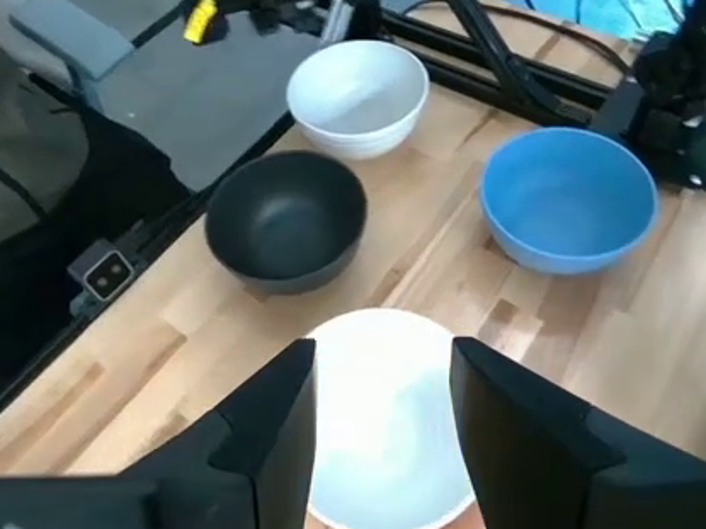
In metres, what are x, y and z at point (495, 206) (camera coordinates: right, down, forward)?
(0.137, -0.056, 0.536)

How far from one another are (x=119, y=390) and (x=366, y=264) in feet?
0.868

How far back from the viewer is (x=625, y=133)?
23.07 inches

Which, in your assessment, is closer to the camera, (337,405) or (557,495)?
(557,495)

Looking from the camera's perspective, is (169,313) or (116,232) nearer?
(169,313)

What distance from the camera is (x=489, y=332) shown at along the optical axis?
0.512 metres

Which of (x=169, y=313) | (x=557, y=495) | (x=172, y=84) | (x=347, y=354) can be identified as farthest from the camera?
(x=172, y=84)

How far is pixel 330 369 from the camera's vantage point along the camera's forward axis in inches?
16.19

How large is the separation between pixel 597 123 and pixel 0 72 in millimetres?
798

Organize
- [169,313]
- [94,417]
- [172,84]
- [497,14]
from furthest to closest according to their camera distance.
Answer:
[172,84] → [497,14] → [169,313] → [94,417]

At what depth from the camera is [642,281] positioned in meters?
0.528

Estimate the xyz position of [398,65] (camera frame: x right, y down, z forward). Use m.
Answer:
(0.051, -0.223, 0.621)

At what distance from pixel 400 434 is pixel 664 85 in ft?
1.314

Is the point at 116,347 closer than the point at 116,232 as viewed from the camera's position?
Yes

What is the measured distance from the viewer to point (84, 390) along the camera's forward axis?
20.14 inches

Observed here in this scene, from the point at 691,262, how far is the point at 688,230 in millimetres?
39

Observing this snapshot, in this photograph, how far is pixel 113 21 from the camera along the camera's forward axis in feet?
7.502

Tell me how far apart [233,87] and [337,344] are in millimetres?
1766

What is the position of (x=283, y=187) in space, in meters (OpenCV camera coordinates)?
(-0.071, -0.077, 0.559)

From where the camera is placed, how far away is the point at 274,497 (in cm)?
6.6

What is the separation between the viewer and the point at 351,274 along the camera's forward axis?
55.7 centimetres

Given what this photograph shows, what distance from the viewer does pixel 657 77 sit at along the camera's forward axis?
1.717 ft

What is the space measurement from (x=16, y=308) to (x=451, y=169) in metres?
0.699
